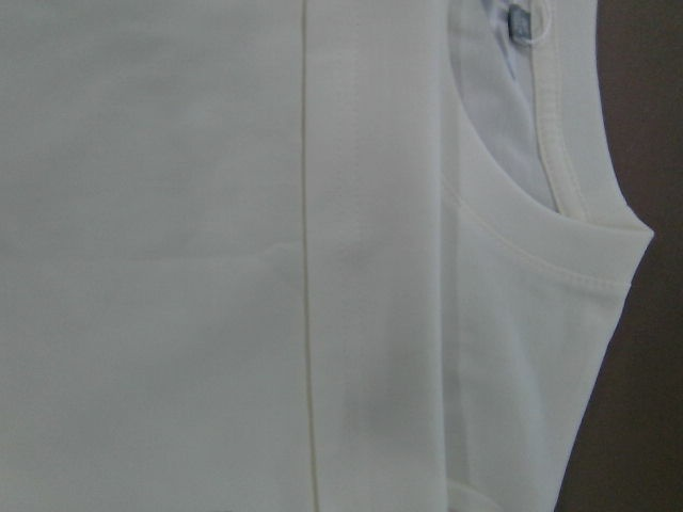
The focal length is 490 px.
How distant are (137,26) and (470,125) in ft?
0.426

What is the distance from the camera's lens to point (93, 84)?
17.8 centimetres

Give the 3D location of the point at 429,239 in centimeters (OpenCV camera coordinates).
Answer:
(3.3, -0.6, 18.9)

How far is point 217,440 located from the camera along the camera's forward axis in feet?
0.583

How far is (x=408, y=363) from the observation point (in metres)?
0.186

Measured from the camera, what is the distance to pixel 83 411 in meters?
0.172

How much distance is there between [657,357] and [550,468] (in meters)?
0.064

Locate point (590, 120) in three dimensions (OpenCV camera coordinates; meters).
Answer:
(0.100, -0.054, 0.199)

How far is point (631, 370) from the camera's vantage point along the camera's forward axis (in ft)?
0.652

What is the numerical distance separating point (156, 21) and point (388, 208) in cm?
11.0

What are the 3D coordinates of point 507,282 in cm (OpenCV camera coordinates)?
(6.4, 1.1, 19.2)

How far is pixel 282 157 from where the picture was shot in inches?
7.27

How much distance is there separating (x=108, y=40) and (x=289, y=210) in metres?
0.090

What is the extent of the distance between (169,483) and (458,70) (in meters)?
0.188

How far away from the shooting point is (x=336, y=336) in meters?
0.184

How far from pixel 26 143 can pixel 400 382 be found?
0.160m

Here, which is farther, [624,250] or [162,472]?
[624,250]

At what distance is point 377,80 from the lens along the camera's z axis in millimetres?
189

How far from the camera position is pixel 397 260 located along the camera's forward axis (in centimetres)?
18.7

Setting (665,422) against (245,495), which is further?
(665,422)
